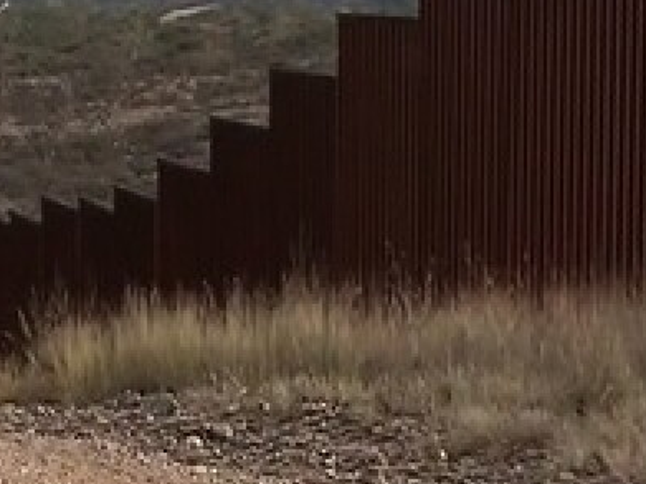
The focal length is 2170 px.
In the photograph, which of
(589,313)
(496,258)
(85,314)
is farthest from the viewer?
(85,314)

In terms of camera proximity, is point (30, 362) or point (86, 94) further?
point (86, 94)

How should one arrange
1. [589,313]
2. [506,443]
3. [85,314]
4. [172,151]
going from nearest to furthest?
[506,443], [589,313], [85,314], [172,151]

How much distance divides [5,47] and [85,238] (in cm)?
5752

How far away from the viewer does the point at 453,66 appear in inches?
649

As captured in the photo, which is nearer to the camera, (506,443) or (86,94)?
(506,443)

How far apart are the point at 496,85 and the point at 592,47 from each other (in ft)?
3.73

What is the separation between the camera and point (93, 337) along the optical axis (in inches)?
614

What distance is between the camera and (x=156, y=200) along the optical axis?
19.9 metres

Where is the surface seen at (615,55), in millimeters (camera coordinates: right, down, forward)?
(1985, -1269, 14832)

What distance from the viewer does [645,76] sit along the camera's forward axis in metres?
14.6

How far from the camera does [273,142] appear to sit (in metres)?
18.2

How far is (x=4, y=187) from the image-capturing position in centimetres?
5118

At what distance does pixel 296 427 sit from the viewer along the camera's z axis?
1182 cm

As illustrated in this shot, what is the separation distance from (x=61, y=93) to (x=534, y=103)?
5115cm

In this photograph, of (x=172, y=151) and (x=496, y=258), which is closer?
(x=496, y=258)

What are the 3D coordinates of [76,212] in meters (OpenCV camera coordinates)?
(-2.44, -0.29, 21.38)

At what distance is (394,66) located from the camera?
671 inches

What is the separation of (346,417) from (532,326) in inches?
76.1

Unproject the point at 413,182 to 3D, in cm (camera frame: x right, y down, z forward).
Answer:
(70, -46, 1687)

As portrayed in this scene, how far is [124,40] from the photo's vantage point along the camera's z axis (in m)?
74.2

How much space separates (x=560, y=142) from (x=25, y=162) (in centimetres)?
4048

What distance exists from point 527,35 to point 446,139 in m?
1.15
